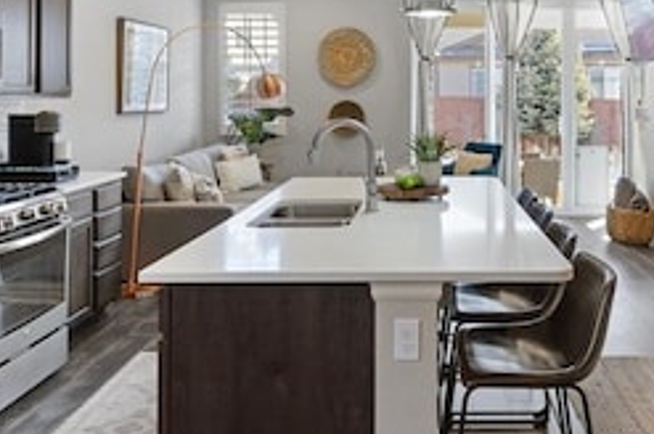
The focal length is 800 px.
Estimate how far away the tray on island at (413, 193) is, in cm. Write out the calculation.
Edges: (377, 189), (448, 193)
Physical size ≈ 32.3 cm
Size in the image = √((448 - 377)² + (193 - 189)²) = 71 px
Distance from the camera = focal length × physical size / size in the image = 800 × 32.3 / 71 = 363.9 cm
